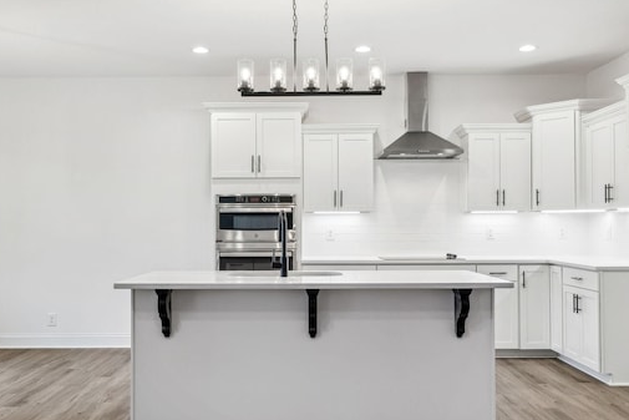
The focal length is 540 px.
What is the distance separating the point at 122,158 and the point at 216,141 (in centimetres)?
117

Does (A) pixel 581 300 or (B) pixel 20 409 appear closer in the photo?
(B) pixel 20 409

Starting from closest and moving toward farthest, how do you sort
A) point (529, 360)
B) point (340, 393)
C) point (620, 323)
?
point (340, 393)
point (620, 323)
point (529, 360)

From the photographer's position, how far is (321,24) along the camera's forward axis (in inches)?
170

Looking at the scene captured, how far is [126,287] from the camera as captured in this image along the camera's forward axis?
10.0ft

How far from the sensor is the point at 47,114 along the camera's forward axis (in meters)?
5.71

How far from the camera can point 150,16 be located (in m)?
4.13

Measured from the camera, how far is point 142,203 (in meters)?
5.68

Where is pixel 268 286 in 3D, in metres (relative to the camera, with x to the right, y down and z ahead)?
(-0.26, 0.42, 2.98)

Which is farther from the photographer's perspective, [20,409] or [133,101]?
[133,101]

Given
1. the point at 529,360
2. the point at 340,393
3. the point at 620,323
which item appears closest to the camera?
the point at 340,393

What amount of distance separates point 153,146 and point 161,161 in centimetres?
18

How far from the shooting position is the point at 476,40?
186 inches

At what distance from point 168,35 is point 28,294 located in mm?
3165

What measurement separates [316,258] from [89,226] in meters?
2.46

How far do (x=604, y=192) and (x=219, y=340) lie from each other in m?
3.57

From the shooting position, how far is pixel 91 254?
5647 mm

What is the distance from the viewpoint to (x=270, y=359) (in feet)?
10.5

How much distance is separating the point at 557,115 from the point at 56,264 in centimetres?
527

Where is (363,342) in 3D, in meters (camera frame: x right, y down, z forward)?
(0.29, 0.79, 3.20)

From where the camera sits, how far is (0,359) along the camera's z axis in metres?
5.05

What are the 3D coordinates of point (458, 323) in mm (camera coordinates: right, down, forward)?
(848, 667, 3169)
